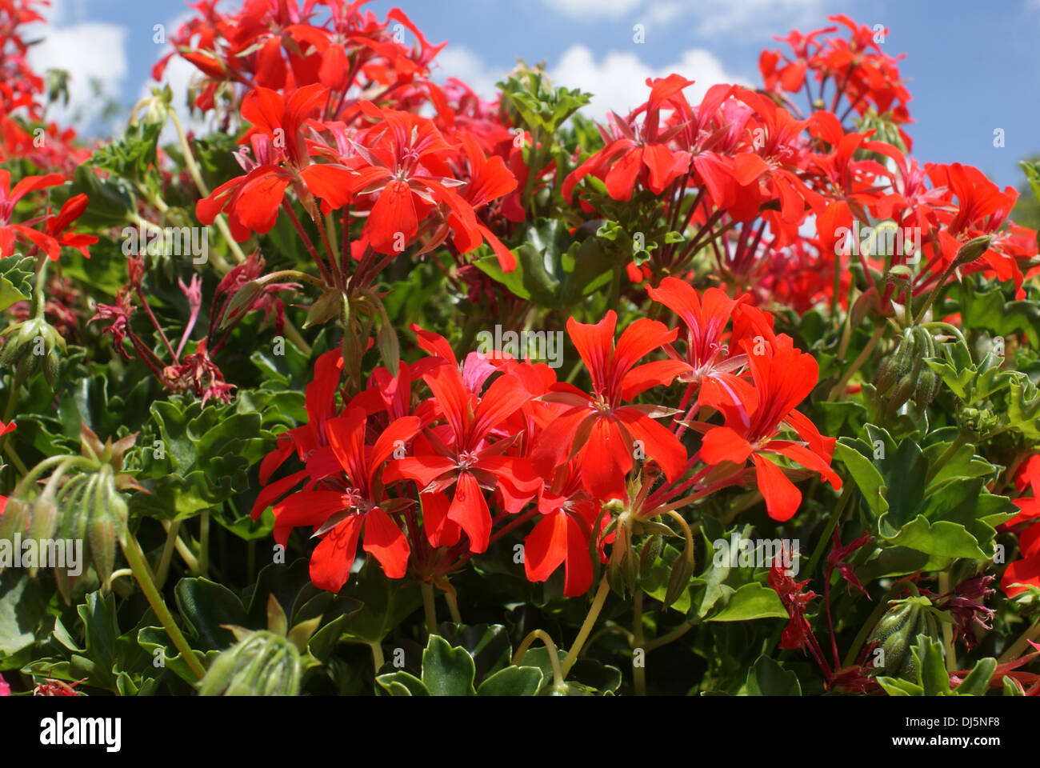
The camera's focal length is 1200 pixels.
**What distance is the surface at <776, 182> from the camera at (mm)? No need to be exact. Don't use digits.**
Three hundred thirty-one millimetres

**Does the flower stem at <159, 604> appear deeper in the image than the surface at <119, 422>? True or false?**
False

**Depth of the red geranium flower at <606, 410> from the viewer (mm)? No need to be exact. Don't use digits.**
Two hundred sixty-six millimetres

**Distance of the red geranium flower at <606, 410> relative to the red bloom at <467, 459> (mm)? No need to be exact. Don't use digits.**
Thirty-four millimetres

